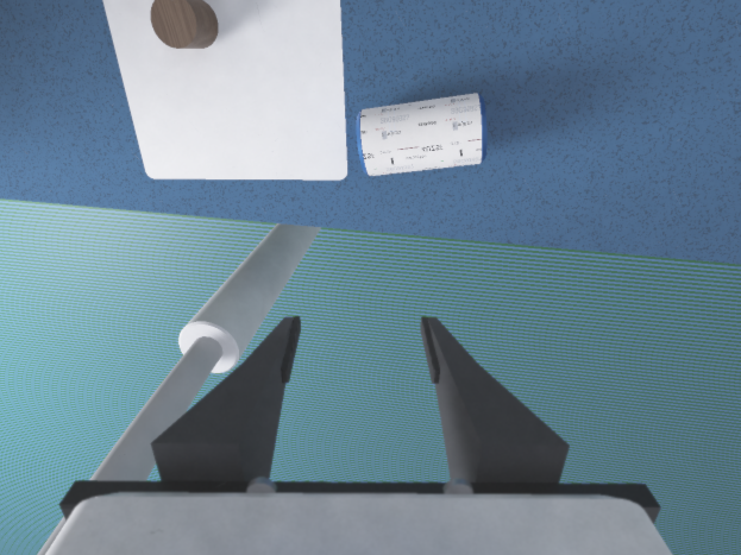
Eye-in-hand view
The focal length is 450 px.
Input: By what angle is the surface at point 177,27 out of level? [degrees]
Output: about 0°
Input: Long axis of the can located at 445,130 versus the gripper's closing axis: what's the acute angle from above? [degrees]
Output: about 9°
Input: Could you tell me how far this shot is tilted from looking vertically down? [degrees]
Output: about 27°
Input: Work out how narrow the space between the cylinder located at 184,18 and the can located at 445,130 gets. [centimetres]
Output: about 16.8 cm
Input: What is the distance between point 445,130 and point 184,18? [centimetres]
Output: about 26.4 cm
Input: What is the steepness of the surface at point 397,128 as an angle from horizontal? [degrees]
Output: about 26°
